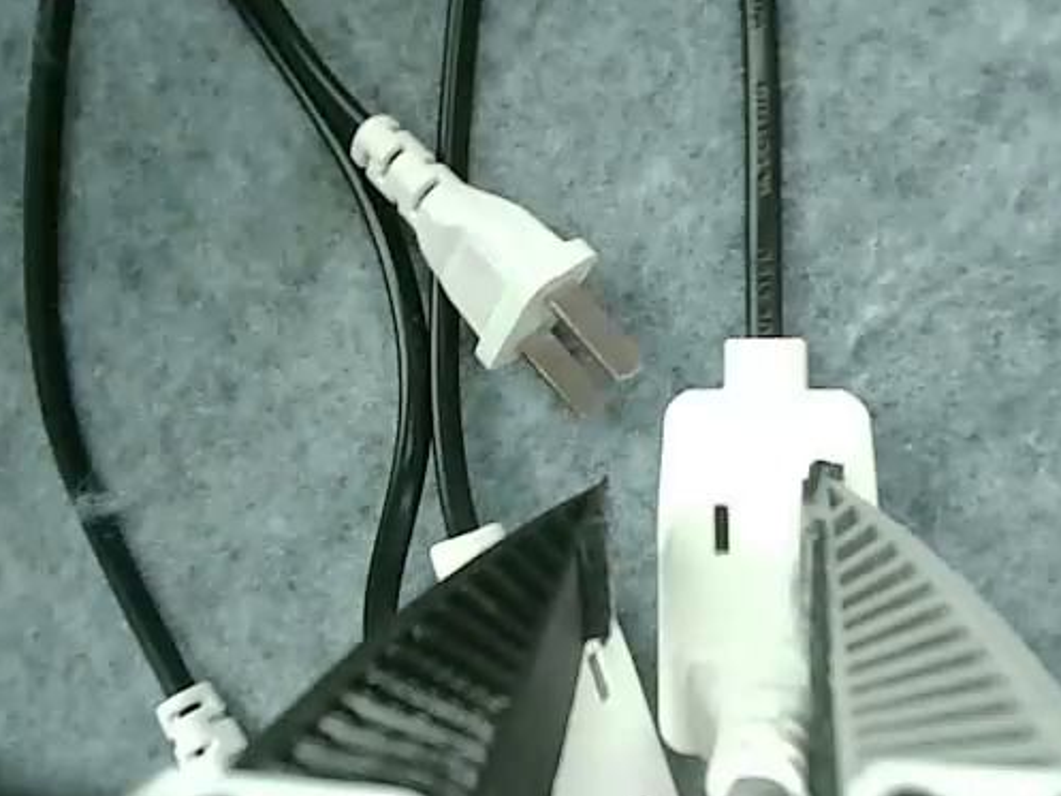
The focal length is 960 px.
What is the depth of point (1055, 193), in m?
0.129
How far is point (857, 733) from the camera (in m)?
0.084
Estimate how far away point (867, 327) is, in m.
0.136
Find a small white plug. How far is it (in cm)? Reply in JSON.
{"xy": [203, 733], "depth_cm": 16.3}
